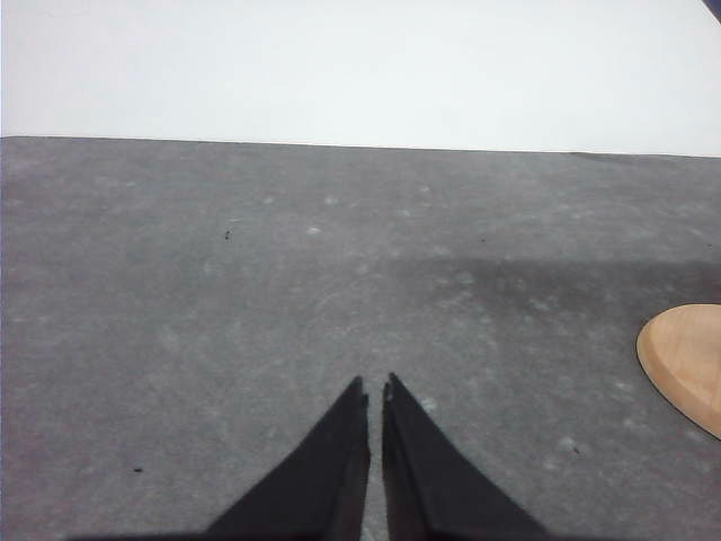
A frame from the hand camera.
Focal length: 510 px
Of the two, point column 241, row 466 and point column 106, row 203, the one nearest the camera is point column 241, row 466.
The straight-line distance between point column 236, row 122 and point column 241, row 466 is 0.53 m.
Point column 352, row 354 lies at a distance from point column 562, row 491 of about 0.14 m.
The distance between the lens and point column 236, row 122 is 0.68 m.
The z-distance from the camera to point column 154, row 212 is 0.49 m.
The camera depth at point column 286, row 154 is 0.67 m.
The image puts point column 352, row 354 at a depth of 0.33 m.
